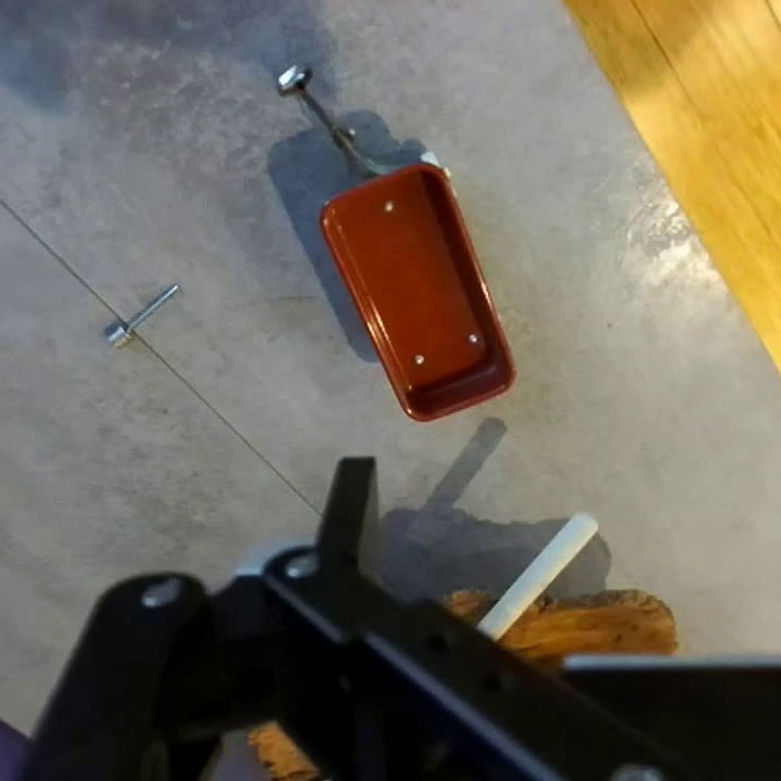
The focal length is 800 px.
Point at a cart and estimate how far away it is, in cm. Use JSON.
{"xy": [419, 286], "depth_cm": 33.9}
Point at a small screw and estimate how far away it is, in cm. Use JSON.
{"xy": [142, 318], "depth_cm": 34.5}
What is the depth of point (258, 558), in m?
0.407
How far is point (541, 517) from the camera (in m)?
0.409
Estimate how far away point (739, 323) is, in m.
0.366
